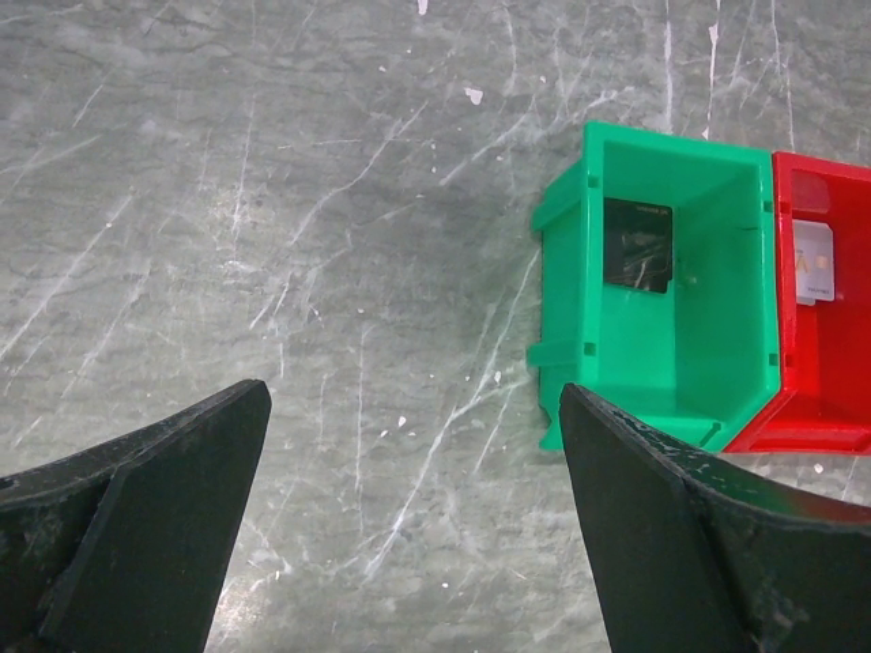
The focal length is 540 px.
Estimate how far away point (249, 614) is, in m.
0.297
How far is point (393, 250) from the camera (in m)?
0.336
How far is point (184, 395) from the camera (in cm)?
30.2
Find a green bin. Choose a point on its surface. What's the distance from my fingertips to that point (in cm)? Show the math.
Where the fingertips would meet: at (438, 397), depth ≈ 14.9 cm
Green bin: at (682, 353), depth ≈ 36.2 cm
Forward = object depth − fingertip depth = 36.2 − 14.9 = 21.3 cm
Right of the fingertips ≈ 16.8 cm
Down from the fingertips ≈ -0.3 cm
Total distance = √(forward² + right² + down²) = √(21.3² + 16.8² + (-0.3)²) = 27.1 cm
